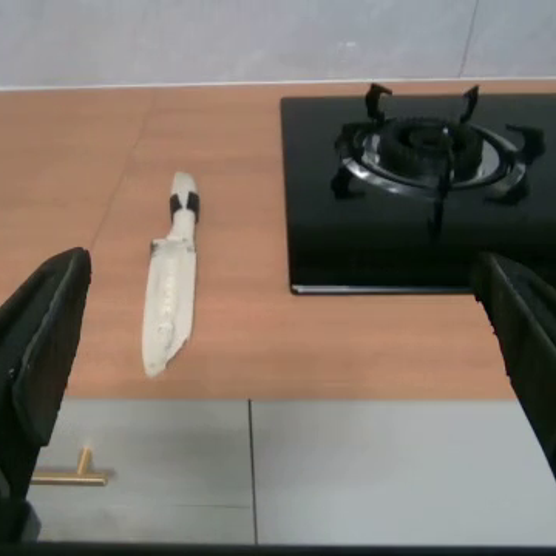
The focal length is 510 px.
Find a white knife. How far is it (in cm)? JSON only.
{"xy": [169, 306], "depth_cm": 39.1}
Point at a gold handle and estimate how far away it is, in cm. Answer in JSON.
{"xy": [59, 476], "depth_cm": 46.9}
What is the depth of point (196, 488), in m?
0.524
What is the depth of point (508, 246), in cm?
44.7
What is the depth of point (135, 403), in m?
0.405
